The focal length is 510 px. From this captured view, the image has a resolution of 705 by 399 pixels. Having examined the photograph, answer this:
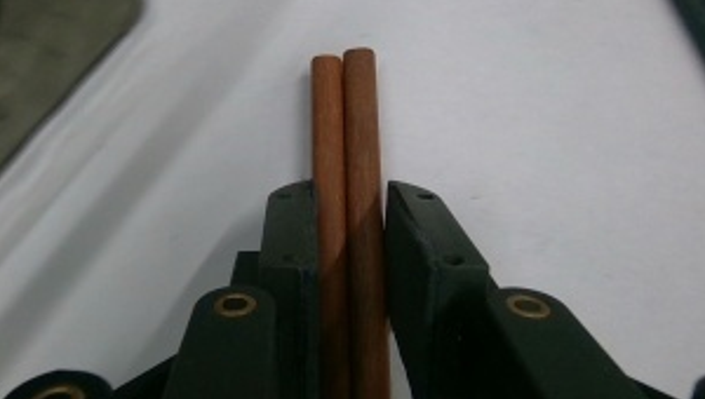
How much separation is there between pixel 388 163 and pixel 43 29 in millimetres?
82

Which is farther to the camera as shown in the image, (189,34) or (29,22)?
(189,34)

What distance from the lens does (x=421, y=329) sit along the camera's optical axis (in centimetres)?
7.5

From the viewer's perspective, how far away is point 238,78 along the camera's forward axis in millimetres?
128

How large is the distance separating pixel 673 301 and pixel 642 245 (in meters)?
0.013

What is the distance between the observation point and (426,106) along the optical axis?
12.9 cm

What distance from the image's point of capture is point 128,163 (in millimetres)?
118

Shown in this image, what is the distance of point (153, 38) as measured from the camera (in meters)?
0.129

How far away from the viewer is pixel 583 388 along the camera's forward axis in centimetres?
5.6

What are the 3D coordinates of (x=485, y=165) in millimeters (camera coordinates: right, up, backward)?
(31, 8, -126)

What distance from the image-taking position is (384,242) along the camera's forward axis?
0.096m

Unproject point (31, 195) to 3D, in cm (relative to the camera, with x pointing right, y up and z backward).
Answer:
(-7.5, 0.1, -11.3)

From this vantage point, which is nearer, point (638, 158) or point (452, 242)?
point (452, 242)

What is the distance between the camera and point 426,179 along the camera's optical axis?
0.123 m

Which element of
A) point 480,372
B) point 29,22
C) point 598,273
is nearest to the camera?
point 480,372

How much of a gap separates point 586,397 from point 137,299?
0.089 m

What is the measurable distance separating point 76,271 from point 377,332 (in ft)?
0.225

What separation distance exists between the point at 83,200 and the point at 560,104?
0.390 feet

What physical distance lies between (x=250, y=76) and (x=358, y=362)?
77 millimetres

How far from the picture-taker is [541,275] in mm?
118

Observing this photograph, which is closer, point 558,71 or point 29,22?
point 29,22

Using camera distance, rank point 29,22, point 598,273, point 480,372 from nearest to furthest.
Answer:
point 480,372
point 29,22
point 598,273

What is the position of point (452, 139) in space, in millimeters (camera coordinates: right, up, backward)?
(24, 15, -127)
